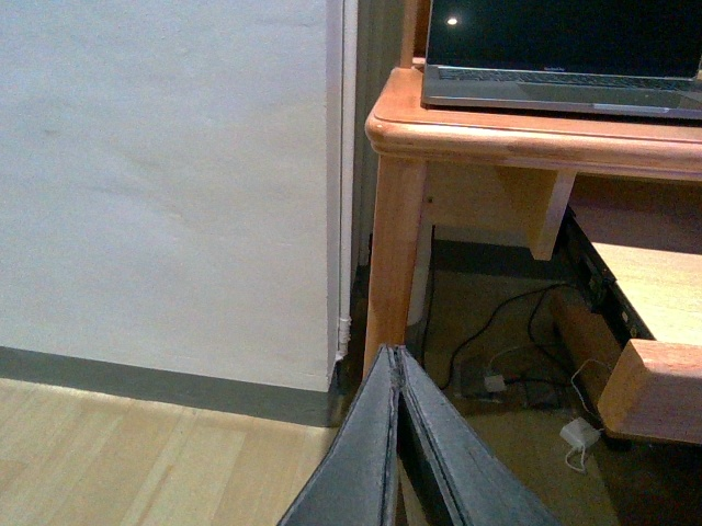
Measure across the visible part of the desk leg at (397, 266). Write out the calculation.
True size: about 3.7 cm
Endpoints: (371, 265), (412, 268)
Size in pixels = sqrt((412 - 371)^2 + (268 - 265)^2) = 41 px
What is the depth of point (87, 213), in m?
0.760
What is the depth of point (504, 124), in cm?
31.2
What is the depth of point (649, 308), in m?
0.261
